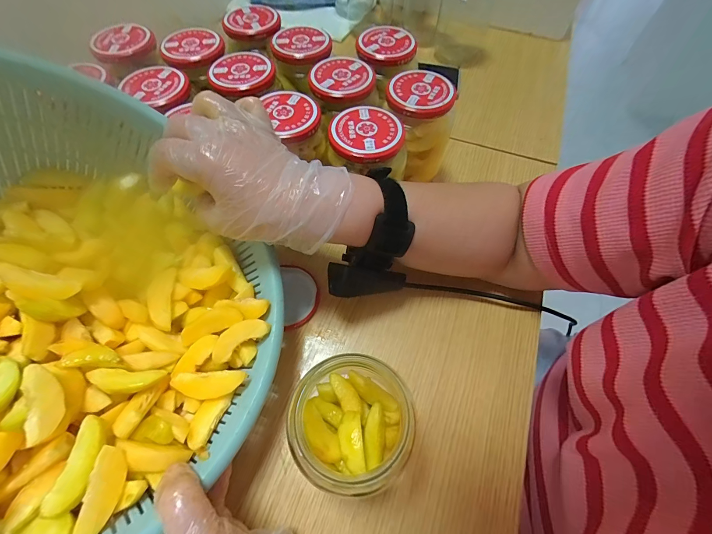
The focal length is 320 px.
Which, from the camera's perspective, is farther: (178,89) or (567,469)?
(178,89)

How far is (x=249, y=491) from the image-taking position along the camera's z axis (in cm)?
26.0

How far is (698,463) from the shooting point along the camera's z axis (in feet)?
0.60

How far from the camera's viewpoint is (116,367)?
0.743 feet

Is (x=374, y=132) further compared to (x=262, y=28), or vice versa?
(x=262, y=28)

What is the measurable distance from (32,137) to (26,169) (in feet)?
0.11

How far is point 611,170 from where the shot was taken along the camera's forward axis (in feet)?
0.79

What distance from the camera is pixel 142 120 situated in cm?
25.2

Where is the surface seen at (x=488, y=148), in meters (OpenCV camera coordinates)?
(0.191, -0.171, 0.464)

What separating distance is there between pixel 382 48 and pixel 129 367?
40.2cm

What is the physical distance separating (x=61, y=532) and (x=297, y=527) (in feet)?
0.49

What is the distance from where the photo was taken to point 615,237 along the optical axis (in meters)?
0.23

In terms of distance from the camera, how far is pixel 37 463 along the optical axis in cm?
19.4

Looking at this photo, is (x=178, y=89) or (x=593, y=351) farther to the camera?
(x=178, y=89)

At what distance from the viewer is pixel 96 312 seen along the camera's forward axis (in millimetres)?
252

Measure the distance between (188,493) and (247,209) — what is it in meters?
0.17

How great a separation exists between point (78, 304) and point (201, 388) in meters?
0.12

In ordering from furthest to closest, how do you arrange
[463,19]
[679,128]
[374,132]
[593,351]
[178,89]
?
[463,19] > [178,89] > [374,132] > [593,351] > [679,128]

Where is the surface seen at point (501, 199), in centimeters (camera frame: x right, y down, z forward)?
(13.0, -6.0, 28.9)

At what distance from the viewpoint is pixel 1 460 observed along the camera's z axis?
0.614 ft

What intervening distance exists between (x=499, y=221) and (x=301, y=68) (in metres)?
0.29

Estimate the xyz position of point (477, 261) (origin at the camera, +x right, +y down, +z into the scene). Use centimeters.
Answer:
(11.1, -0.5, 29.6)

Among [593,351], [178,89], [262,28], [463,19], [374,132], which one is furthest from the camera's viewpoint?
[463,19]
